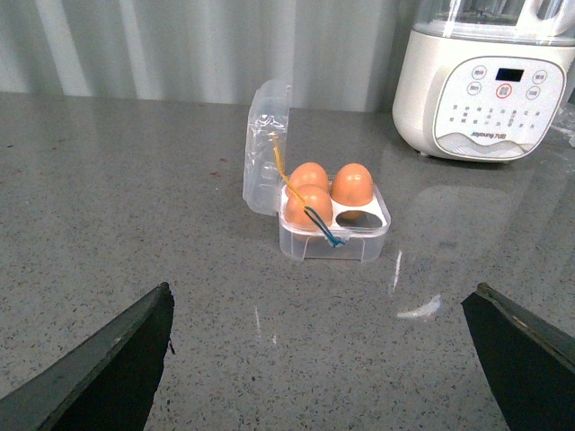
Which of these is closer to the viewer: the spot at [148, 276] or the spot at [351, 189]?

spot at [148, 276]

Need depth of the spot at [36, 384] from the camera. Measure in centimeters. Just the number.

6.3

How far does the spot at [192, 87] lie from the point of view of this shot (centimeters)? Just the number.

74.4

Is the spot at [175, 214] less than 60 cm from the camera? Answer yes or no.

yes

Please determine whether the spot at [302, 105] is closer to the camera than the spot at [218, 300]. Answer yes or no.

no

